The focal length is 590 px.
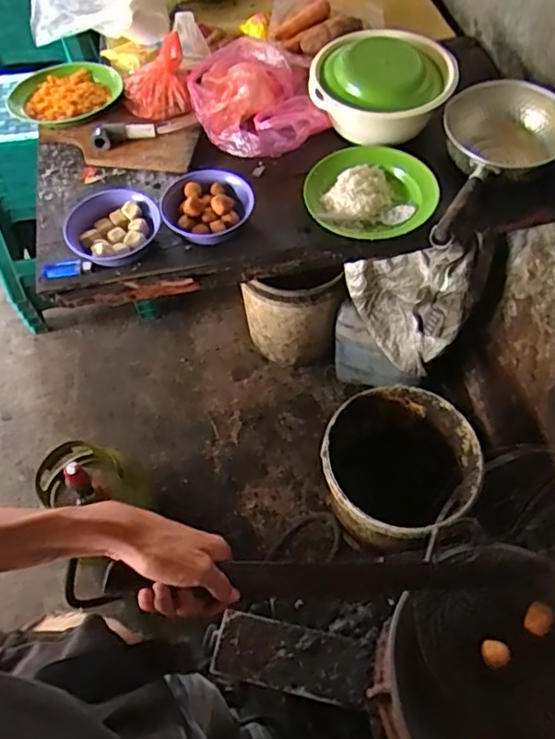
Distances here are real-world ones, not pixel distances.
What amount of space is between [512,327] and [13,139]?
1.184m

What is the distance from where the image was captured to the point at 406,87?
992 millimetres

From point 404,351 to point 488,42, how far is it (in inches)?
26.91

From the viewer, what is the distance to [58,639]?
45.1cm

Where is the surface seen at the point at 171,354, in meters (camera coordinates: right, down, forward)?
(-0.317, -0.045, 1.746)

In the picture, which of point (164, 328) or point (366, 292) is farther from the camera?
point (164, 328)

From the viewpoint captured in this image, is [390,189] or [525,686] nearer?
[525,686]

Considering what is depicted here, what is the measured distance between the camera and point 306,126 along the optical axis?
104.0cm

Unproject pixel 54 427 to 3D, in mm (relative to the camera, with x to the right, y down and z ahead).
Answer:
(-628, 163, 1656)

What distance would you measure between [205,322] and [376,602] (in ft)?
3.649

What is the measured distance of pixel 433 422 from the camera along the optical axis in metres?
1.287

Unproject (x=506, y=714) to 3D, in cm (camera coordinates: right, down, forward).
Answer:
(26.9, 40.6, 69.0)

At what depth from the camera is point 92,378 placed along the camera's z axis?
1.709 m

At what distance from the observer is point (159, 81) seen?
3.573 ft

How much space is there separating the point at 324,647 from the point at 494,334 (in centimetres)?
89.3

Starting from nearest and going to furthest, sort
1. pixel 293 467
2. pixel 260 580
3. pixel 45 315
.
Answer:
pixel 260 580, pixel 293 467, pixel 45 315

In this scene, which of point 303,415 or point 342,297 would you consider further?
point 303,415

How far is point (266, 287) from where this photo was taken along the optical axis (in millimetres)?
1395

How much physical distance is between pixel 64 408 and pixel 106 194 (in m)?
0.870

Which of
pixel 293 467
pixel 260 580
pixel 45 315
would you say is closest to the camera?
pixel 260 580

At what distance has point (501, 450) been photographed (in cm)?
151.3

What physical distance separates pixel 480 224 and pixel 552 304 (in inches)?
9.72

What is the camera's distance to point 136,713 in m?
0.418
